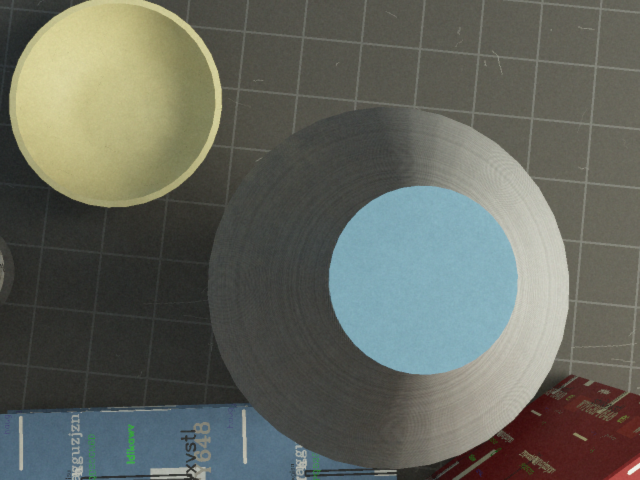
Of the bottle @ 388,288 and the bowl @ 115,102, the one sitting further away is the bowl.
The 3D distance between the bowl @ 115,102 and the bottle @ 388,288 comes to 0.341 m.
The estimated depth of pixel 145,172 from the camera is 0.454 m.
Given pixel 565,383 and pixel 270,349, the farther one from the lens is pixel 565,383.
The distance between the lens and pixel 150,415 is 0.438 m.
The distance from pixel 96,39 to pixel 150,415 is 0.184 m.
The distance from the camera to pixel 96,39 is 0.454 m.
